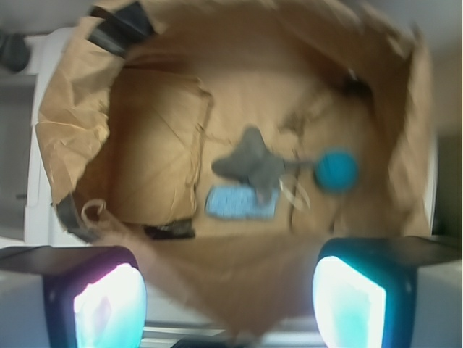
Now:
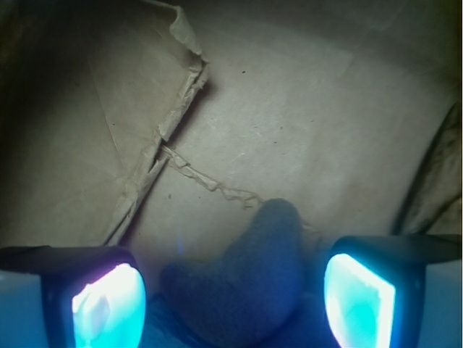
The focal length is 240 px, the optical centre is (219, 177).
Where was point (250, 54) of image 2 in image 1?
[222, 85]
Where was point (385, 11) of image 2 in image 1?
[268, 55]
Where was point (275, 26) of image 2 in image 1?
[229, 71]
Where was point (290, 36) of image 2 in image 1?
[236, 74]
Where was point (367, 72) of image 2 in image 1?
[268, 79]
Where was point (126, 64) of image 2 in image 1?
[172, 102]
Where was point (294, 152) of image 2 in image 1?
[251, 118]
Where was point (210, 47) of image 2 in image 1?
[205, 86]
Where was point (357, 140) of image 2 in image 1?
[272, 106]
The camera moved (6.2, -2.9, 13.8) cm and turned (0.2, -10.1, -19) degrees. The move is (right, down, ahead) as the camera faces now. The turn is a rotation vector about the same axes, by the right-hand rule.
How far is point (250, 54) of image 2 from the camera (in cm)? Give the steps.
Match in image 1: (222, 85)
Lens distortion: small
With the camera's turn undone = (222, 85) rotated by (-0.2, 10.1, 19) degrees = (295, 97)
Parallax in x = 295 - 250 = 45 px
Pixels from centre = 295 - 219 = 76 px
Depth = (focal length × move right - pixels from centre × move ahead) / parallax = (240 × 6.2 - 76 × 13.8) / 45 = (1488 - 1048.8) / 45 = 439.2 / 45 = 9.8 cm
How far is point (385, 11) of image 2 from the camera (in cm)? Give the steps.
Match in image 1: (268, 55)
Lens distortion: too large to triangulate
Estimated depth ≈ 8.2 cm
